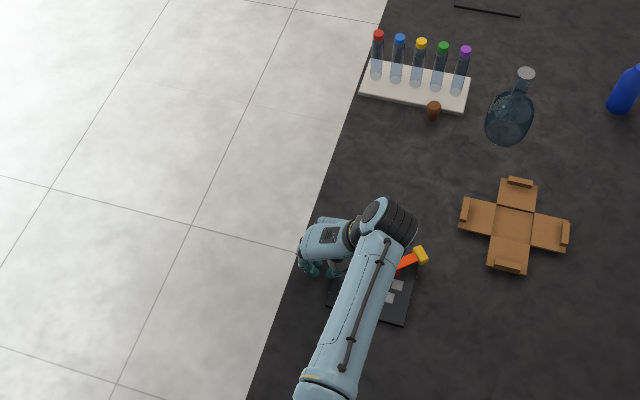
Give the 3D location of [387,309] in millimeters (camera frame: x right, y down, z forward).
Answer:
(133, 215, 1130)

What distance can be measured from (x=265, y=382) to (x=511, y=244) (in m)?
0.567

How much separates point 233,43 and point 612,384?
2089 mm

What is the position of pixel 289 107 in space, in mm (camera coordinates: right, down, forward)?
(-127, -386, 2401)

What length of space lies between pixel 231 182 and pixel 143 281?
1.616ft

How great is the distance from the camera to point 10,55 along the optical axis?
2619mm

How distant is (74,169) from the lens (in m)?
2.279

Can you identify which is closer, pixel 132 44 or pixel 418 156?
pixel 418 156

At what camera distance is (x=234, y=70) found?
2.520 m

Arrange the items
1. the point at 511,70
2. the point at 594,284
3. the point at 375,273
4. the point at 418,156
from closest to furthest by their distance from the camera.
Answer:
the point at 375,273
the point at 594,284
the point at 418,156
the point at 511,70

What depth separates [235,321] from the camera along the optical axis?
193.3cm

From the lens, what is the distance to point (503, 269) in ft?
3.801

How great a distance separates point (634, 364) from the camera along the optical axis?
107.0 cm

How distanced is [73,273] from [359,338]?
154.9 cm

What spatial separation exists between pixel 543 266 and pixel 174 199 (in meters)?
1.438

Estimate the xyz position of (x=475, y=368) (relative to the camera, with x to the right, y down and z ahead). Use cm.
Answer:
(29.1, 31.6, 107.7)

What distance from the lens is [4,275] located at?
2.052 metres

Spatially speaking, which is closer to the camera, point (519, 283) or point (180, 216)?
point (519, 283)

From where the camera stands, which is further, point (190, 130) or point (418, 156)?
point (190, 130)

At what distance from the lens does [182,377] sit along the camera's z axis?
1.844 m

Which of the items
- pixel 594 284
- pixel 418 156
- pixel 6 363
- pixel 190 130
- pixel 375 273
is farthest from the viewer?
pixel 190 130

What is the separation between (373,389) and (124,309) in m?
1.187

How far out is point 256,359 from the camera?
1864 millimetres
